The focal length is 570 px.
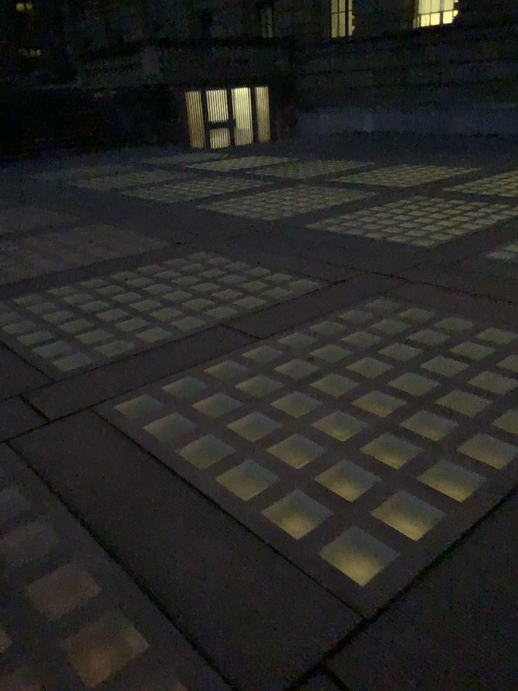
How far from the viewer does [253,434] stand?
246 cm

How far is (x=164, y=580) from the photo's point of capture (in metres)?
1.73

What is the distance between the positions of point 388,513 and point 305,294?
2.33 m

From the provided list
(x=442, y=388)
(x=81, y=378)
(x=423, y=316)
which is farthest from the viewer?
(x=423, y=316)

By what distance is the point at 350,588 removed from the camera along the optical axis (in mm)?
1665

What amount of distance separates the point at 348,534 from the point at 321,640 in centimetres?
42

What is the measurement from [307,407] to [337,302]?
1436 millimetres

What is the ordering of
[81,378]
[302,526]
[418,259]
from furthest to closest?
[418,259]
[81,378]
[302,526]

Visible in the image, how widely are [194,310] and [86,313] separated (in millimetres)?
752

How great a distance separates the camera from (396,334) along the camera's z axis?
3363 mm

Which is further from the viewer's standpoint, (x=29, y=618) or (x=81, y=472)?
(x=81, y=472)

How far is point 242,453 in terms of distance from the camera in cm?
233

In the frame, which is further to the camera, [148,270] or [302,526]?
[148,270]

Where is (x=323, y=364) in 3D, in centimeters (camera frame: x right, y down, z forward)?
(35, 14, 306)

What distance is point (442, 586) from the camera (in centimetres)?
166

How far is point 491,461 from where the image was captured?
7.15 ft

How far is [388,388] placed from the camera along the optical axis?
2.77 meters

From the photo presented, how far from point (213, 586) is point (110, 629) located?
0.31 meters

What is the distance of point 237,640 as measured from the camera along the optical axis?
1.53m

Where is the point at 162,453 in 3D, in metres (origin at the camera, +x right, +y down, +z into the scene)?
(-0.39, 0.47, 2.35)

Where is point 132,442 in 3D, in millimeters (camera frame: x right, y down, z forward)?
(-533, 444, 2439)

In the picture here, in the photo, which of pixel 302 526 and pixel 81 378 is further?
pixel 81 378

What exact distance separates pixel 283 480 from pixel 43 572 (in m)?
0.87
